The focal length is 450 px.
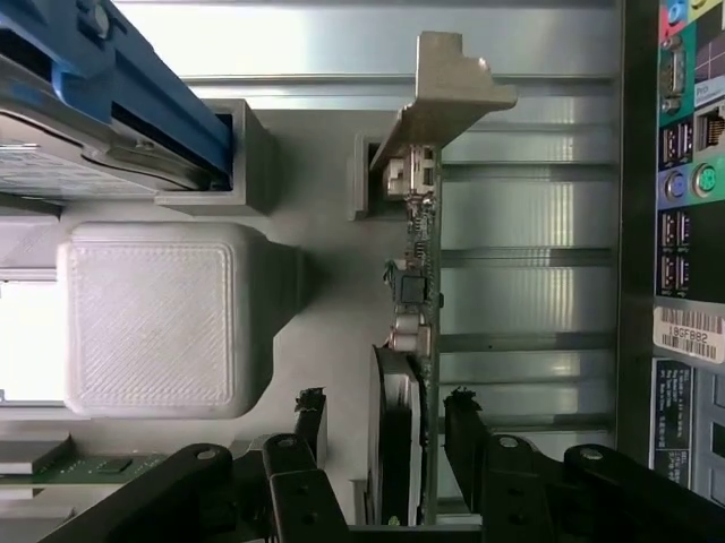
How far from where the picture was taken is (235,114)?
0.524ft

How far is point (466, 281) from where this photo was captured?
0.207m

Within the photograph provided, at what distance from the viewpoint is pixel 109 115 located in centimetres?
8.5

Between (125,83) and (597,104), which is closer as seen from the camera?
(125,83)

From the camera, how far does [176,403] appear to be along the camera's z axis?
0.203 ft

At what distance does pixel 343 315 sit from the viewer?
203mm

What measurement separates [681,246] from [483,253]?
7.8 centimetres

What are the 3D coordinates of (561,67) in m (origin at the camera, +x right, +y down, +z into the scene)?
(0.091, -0.096, 0.201)

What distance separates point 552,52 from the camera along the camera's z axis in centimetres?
20.1

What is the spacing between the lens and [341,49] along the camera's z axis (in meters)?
0.202

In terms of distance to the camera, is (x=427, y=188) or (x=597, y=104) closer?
(x=427, y=188)

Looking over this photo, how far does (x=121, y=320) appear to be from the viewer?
0.061m

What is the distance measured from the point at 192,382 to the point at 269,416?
152 mm

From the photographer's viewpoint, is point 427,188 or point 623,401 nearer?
point 427,188

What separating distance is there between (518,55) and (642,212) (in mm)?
89

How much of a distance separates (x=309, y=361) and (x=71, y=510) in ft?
0.427

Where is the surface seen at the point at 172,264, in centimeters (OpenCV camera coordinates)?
(-2.6, -0.2, 6.1)
